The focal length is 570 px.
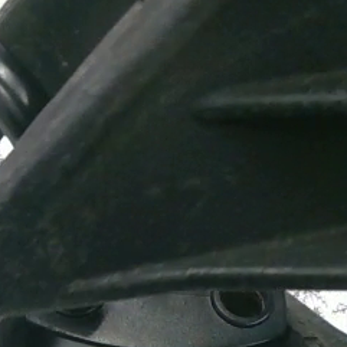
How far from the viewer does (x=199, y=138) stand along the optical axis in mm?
62

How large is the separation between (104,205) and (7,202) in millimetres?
10

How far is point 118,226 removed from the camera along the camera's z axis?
6.4 centimetres

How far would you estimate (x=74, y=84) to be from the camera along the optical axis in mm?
61

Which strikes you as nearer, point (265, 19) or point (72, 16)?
point (265, 19)

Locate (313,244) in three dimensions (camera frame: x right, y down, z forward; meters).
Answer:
(0.018, 0.009, 0.071)

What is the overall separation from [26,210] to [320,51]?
35 millimetres

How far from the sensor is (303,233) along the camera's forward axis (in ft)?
0.236

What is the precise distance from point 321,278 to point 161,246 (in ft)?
0.065

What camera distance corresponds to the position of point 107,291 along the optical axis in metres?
0.067

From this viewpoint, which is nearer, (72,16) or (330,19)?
(330,19)

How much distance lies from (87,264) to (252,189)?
0.070 feet

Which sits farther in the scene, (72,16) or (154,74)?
(72,16)

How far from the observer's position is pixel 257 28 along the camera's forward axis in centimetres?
5.8

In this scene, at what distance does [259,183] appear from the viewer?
6.6 cm

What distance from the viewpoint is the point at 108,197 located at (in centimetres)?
6.2

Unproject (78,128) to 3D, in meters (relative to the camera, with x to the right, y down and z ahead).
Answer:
(-0.010, -0.004, 0.058)

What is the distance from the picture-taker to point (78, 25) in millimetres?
90

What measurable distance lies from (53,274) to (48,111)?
0.73 inches

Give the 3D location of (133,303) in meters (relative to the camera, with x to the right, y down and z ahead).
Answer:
(-0.008, 0.026, 0.111)
